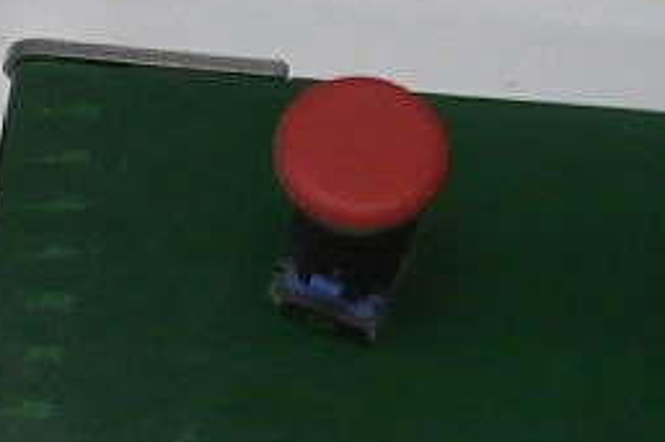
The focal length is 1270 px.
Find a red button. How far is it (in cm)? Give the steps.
Position in the image: (358, 143)
Endpoints: (275, 155), (446, 155)
Apparent span = 446 - 275 = 171 px
Actual span: about 3.9 cm
Distance = focal length * actual span / apparent span = 1270 * 3.9 / 171 = 29.0 cm
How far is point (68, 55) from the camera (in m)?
0.362
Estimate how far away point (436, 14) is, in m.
0.461
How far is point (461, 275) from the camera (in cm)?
35.3
